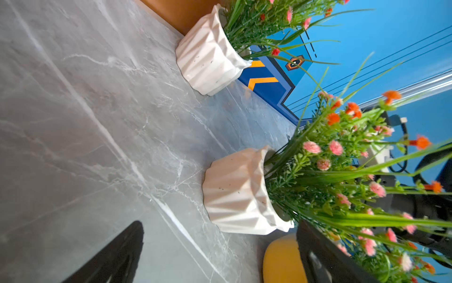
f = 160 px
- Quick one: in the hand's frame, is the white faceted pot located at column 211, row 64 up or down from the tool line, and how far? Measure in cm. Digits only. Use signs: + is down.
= -7.6
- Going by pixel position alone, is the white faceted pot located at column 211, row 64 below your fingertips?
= no
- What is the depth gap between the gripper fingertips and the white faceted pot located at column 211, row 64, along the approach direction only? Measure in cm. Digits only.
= 16.5
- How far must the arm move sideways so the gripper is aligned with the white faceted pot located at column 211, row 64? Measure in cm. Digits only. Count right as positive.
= -1.3
